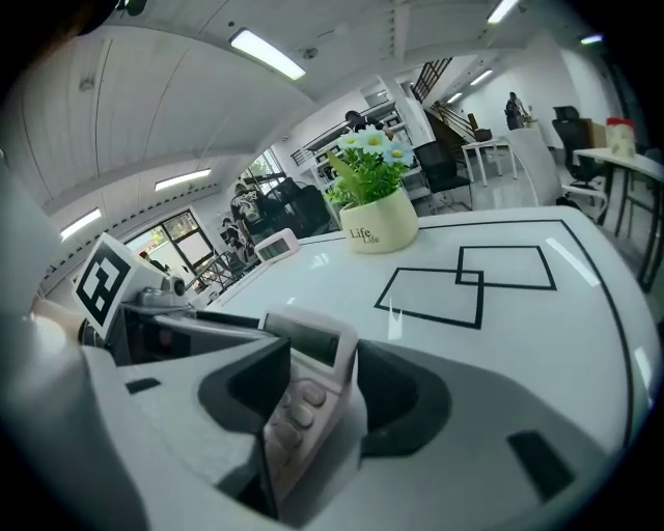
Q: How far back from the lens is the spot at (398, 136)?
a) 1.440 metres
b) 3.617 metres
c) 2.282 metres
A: c
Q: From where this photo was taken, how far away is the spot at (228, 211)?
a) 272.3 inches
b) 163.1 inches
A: b
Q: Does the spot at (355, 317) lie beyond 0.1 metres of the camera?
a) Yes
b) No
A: a
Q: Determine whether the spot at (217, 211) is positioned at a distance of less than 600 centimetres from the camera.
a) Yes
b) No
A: a
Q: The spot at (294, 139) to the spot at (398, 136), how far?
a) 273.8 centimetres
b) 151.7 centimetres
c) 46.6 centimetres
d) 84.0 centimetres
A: a
